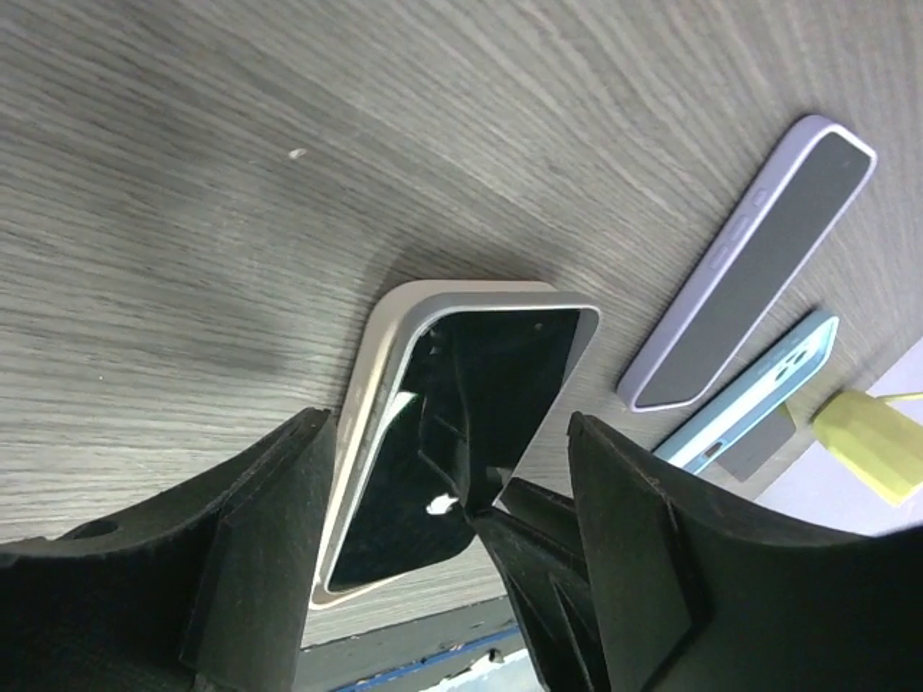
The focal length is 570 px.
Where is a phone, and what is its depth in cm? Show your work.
Pixel: (822, 165)
Edge pixels: (637, 409), (846, 130)
Span in the image = sqrt((846 - 637)**2 + (409 - 130)**2) = 349 px
Real span ~ 14.7 cm
Depth = focal length * real span / span in the image = 570 * 14.7 / 349 = 24.0 cm
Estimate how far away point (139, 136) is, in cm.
10.1
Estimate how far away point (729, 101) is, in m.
0.19
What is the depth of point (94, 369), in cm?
12.5
